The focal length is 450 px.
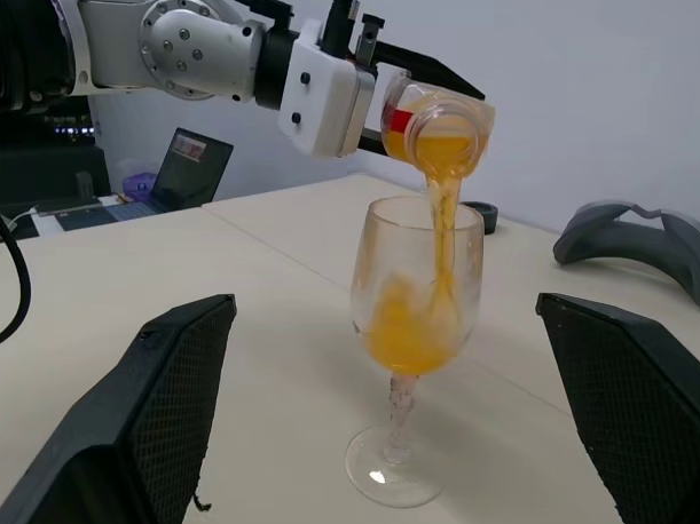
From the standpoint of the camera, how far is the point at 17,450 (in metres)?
0.279

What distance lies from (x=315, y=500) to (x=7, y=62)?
28.5 centimetres

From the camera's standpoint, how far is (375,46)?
0.839 ft

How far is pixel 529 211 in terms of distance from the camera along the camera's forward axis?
67.3cm

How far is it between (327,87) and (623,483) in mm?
182

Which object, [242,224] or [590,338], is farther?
[242,224]

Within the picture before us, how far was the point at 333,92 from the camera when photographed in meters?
0.204

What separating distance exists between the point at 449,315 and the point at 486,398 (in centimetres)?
15.8

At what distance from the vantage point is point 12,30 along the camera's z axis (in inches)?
8.53

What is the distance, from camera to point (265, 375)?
354 millimetres

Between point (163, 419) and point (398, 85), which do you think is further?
point (398, 85)

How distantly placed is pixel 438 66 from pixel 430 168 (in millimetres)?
73

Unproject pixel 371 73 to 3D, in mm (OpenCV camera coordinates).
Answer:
(11, -91, 219)

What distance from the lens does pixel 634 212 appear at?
0.501 m

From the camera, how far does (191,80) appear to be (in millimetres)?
251

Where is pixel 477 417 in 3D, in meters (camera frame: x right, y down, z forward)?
(0.092, 0.113, 0.327)
